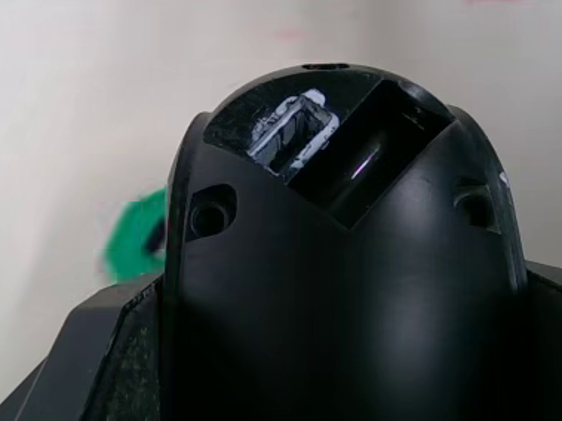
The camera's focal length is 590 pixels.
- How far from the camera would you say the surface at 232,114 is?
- Around 96 millimetres.
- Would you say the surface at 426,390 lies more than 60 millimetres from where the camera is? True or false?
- True
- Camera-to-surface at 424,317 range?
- 80 millimetres.
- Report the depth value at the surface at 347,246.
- 83 millimetres from the camera.
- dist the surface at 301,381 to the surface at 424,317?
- It comes to 19 millimetres.
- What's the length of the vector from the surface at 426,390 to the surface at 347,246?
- I get 22 millimetres.
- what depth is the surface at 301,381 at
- Around 77 millimetres.
